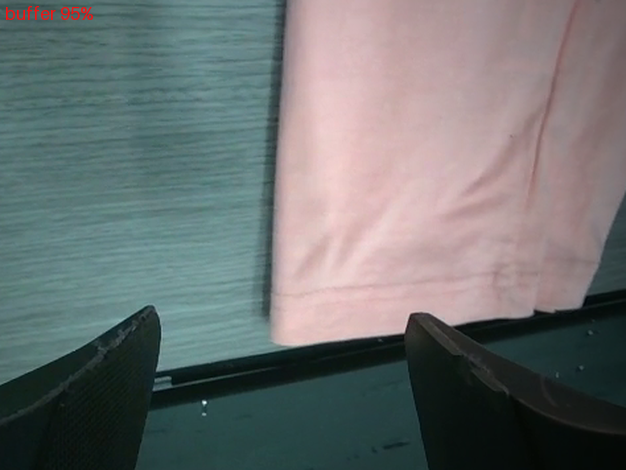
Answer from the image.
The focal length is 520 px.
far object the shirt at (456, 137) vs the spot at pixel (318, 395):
The spot at pixel (318, 395).
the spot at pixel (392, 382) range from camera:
27cm.
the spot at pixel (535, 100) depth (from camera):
22cm.
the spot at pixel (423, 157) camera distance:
21cm.
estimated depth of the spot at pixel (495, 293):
25cm.
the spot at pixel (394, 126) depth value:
20cm.
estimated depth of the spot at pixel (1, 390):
9cm.
